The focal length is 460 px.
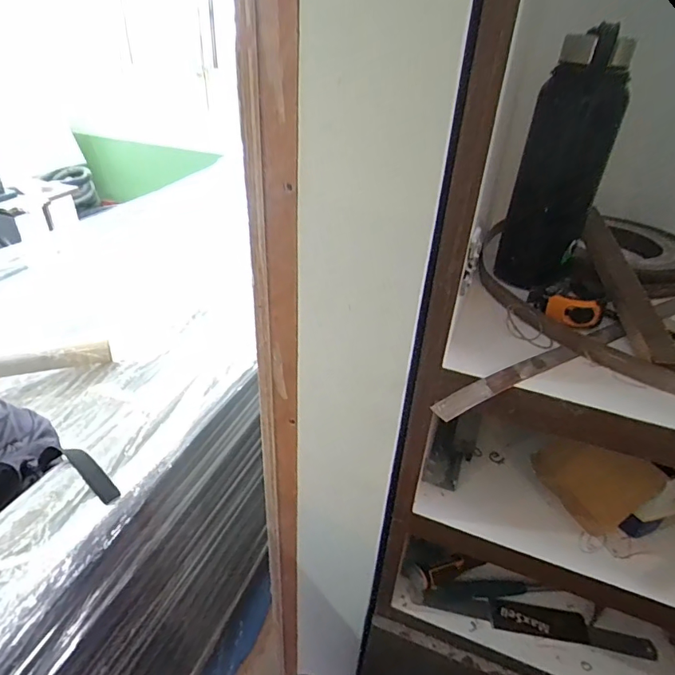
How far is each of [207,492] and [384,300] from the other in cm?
48.2

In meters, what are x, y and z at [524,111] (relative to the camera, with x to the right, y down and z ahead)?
(0.211, -0.255, 0.521)

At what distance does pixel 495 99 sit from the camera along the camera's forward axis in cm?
30.7

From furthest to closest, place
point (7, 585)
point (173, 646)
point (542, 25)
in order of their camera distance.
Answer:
1. point (173, 646)
2. point (542, 25)
3. point (7, 585)

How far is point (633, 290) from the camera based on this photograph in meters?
0.481

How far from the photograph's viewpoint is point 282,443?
0.552 metres

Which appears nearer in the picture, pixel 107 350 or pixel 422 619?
pixel 422 619

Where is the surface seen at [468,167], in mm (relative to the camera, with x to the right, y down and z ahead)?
(95, -123, 334)

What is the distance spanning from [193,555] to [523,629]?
19.62 inches

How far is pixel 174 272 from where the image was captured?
1231 mm

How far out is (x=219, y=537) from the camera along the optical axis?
81.4 centimetres

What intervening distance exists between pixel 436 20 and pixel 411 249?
149 millimetres

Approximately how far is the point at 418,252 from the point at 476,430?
35.7 centimetres

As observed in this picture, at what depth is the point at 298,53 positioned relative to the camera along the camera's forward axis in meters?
0.326

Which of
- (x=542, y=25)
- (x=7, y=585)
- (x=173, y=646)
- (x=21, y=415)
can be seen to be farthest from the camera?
(x=173, y=646)

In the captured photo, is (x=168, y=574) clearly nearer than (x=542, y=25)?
No

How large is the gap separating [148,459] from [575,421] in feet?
1.561

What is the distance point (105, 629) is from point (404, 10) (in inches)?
27.58

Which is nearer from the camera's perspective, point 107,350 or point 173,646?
point 173,646

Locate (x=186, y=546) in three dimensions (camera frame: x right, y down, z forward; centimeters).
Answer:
(-23.1, 31.8, 70.6)

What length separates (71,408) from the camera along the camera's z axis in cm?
90.1

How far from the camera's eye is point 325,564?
2.127ft

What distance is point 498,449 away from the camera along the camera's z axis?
621 millimetres
